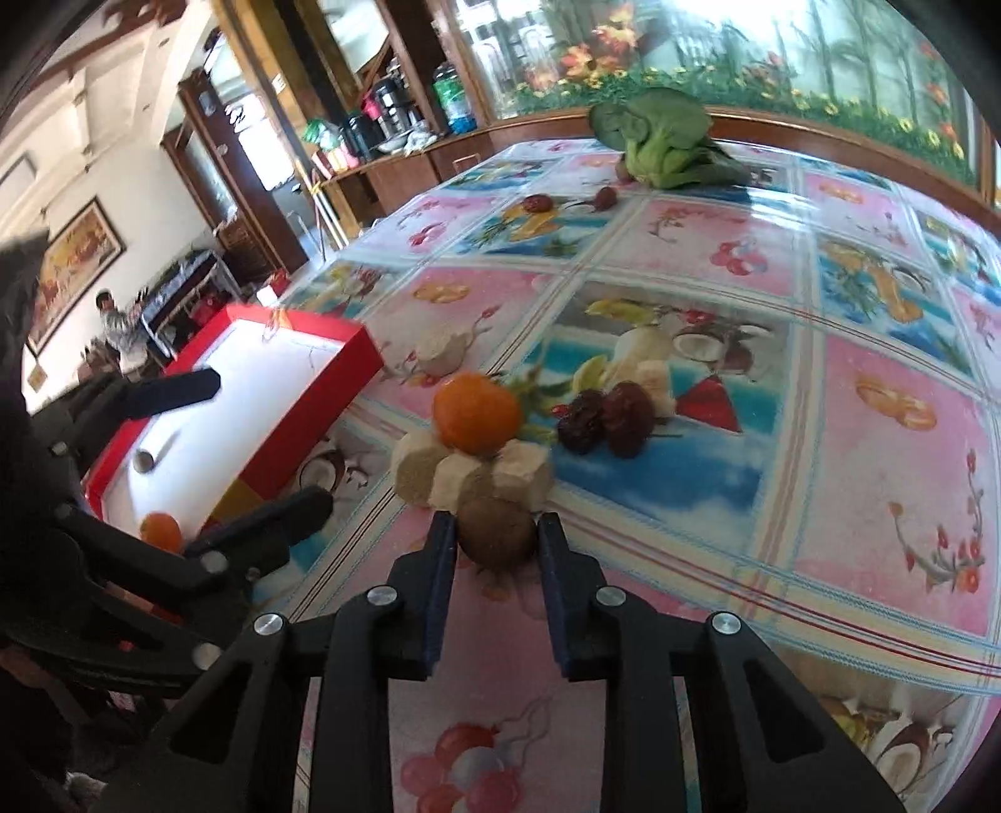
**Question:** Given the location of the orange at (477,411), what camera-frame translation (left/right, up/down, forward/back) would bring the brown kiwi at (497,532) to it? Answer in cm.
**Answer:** Left 0.7 cm, up 3.7 cm, forward 2.7 cm.

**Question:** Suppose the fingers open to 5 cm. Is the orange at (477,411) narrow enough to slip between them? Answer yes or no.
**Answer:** Yes.

